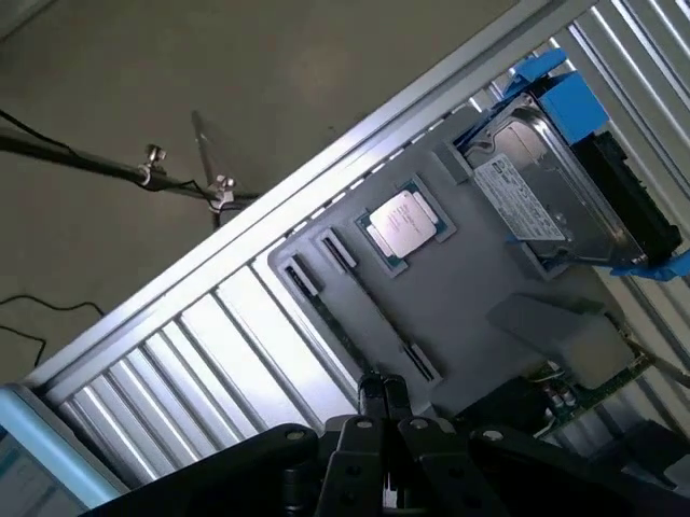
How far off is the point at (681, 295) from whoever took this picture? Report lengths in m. Approximately 0.341 m.
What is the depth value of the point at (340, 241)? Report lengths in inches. Approximately 12.7 in.
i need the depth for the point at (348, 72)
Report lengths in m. Approximately 1.179 m.
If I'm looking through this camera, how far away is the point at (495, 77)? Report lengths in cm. Approximately 33.9 cm.
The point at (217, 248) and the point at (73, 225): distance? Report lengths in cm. Approximately 111.9 cm.
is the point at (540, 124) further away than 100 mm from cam Yes.
